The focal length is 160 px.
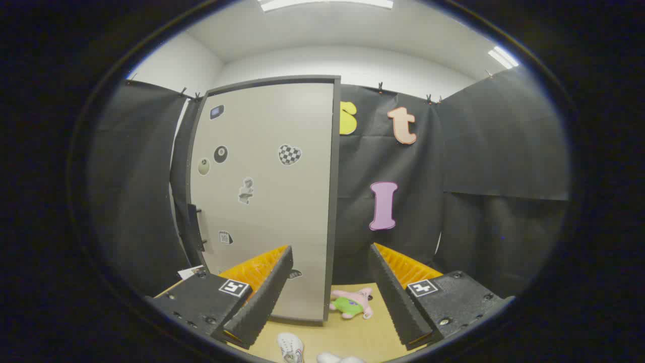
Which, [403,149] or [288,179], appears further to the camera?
[403,149]

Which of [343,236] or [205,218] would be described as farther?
[343,236]

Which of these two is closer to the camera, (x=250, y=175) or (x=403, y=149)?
(x=250, y=175)

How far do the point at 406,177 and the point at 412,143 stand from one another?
0.275 metres

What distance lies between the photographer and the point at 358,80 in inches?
42.48

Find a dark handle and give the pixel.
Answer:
[195,227]

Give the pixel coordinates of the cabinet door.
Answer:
(275,227)

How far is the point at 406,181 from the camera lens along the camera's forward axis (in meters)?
1.038

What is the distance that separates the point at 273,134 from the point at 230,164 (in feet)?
0.426

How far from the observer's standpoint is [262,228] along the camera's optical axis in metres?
0.340

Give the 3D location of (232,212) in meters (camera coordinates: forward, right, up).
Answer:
(0.337, -0.229, -0.080)

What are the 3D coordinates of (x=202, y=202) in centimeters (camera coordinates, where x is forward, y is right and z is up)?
(33.4, -33.0, -5.7)

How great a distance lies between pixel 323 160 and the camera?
1.092 ft

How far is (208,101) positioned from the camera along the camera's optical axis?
0.315m

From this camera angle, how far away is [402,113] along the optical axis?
38.99 inches

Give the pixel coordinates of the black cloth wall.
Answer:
(483, 167)

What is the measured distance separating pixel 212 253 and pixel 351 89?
1.374 metres

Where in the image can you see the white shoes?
(291, 348)

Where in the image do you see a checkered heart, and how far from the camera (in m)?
[290,154], 0.332 m

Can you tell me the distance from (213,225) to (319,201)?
0.969ft

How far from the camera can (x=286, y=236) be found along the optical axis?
13.42 inches

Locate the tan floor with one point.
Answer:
[352,333]

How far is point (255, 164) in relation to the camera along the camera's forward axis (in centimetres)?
33.2
